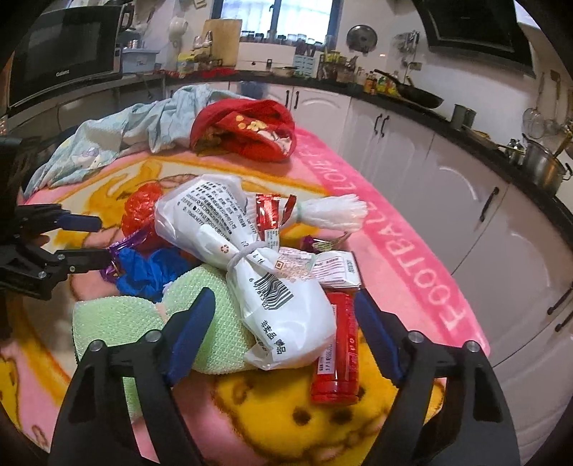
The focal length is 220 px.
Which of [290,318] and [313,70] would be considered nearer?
[290,318]

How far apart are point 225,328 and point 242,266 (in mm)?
43

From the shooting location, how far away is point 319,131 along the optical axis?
140.5 centimetres

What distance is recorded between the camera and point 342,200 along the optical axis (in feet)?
0.713

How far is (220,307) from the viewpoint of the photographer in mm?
136

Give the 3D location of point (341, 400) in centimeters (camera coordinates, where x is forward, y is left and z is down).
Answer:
(11.1, -3.7, 10.9)

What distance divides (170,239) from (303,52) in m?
2.044

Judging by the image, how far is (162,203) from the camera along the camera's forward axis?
0.153m

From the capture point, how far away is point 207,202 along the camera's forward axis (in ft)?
0.472

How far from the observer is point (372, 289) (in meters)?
0.214

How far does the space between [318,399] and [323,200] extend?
17.9 cm

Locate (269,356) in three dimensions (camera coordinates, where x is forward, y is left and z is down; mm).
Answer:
(98, 8, 60)

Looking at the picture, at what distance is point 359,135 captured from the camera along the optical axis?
1252 mm

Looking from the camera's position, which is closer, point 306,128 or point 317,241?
point 317,241

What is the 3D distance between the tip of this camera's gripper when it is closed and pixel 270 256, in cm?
2.7

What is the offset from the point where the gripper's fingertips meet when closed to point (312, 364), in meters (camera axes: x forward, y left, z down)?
(0.019, -0.021, 0.063)

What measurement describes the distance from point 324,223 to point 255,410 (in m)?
0.177

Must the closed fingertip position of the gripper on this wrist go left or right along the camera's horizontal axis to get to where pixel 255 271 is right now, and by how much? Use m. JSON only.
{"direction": "left", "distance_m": 0.020}

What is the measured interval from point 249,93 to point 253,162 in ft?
3.474

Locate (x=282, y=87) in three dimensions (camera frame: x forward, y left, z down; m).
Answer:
(1.180, 0.017, -0.945)

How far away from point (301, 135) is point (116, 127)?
0.511 metres

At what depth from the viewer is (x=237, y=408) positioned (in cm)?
11.6

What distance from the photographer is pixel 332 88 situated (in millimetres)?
1224

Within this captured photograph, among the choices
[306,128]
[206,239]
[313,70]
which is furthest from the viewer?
[313,70]

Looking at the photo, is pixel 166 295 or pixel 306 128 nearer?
pixel 166 295

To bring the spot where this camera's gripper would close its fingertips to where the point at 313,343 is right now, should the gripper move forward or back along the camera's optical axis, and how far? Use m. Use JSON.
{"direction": "back", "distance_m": 0.029}

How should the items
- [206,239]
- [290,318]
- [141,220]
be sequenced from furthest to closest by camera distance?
[141,220]
[206,239]
[290,318]
